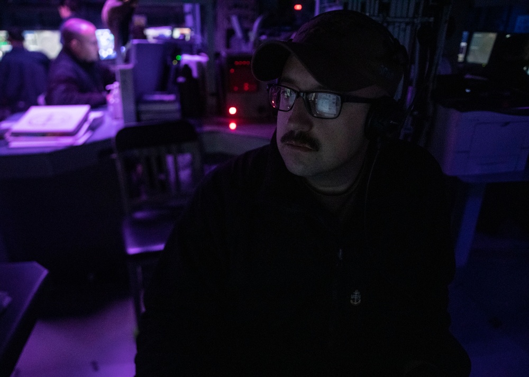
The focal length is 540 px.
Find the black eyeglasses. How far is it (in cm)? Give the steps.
Position in the image: (311, 101)
Endpoints: (268, 96), (373, 102)
Apparent span = sqrt((373 - 268)^2 + (102 - 96)^2) = 105 px
Real span ≈ 17.4 cm
Distance from the camera = focal length * real span / apparent span = 540 * 17.4 / 105 = 89.5 cm
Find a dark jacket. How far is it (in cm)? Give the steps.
Position in the image: (304, 277)
Endpoints: (146, 301), (453, 253)
Apparent span = sqrt((453 - 146)^2 + (301 - 253)^2) = 311 px
Real span ≈ 54.7 cm
Distance from the camera = focal length * real span / apparent span = 540 * 54.7 / 311 = 95.0 cm
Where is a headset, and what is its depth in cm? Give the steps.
Position in the image: (388, 105)
Endpoints: (381, 139), (401, 45)
Apparent span = sqrt((401 - 381)^2 + (139 - 45)^2) = 96 px
Real span ≈ 16.4 cm
Distance from the camera = focal length * real span / apparent span = 540 * 16.4 / 96 = 92.2 cm
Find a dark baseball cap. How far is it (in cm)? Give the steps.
Position in the image: (338, 53)
Endpoints: (255, 51), (407, 54)
Apparent span = sqrt((407 - 255)^2 + (54 - 51)^2) = 152 px
Real span ≈ 25.0 cm
Distance from the camera = focal length * real span / apparent span = 540 * 25.0 / 152 = 88.8 cm
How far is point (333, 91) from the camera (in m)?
0.880
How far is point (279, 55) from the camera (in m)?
0.944
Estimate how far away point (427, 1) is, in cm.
130.0
